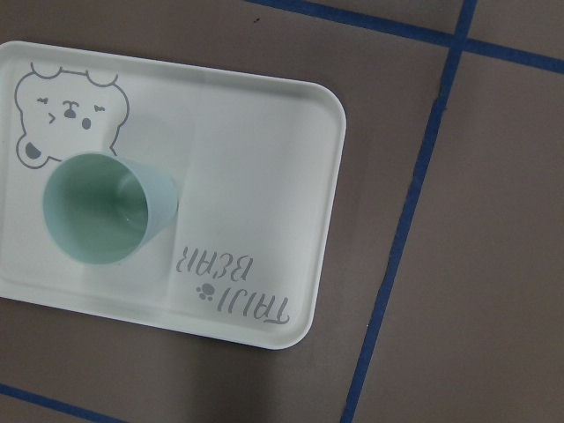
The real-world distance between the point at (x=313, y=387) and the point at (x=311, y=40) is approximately 29.3 cm.
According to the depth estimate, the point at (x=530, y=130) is 32.0 cm from the camera.
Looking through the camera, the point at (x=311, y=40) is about 32.6 cm away.
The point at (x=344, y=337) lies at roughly 35.0 cm from the camera.
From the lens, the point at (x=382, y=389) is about 35.3 cm away.
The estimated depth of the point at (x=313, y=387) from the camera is 35.8 cm.
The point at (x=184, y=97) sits 33.8 cm from the camera.
